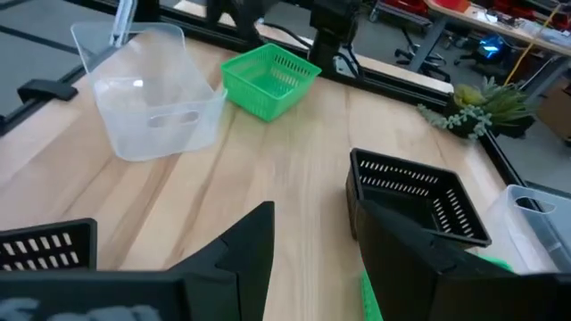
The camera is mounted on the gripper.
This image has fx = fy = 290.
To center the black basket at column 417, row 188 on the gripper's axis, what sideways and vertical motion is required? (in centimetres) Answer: It's 17.1 centimetres right and 12.1 centimetres down.
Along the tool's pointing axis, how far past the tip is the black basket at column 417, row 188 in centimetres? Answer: Roughly 26.9 centimetres ahead of the tips.
